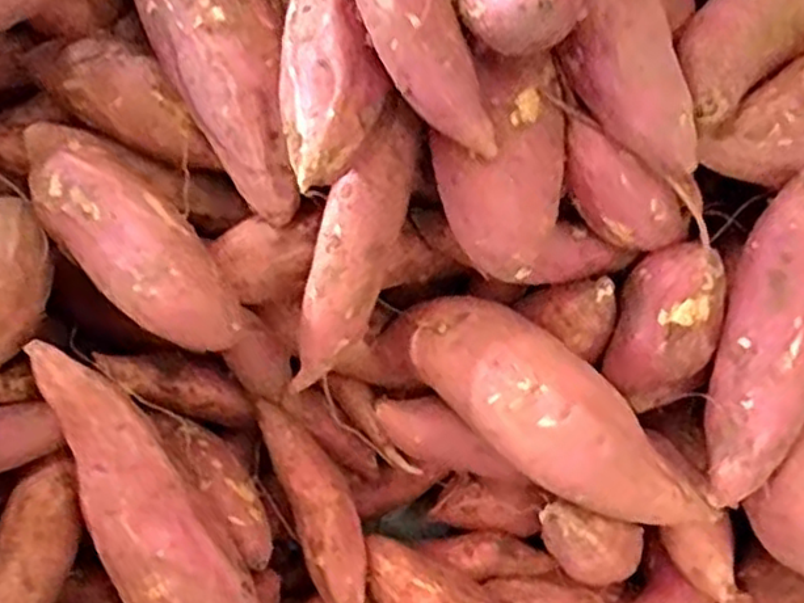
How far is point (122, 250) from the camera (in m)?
0.38
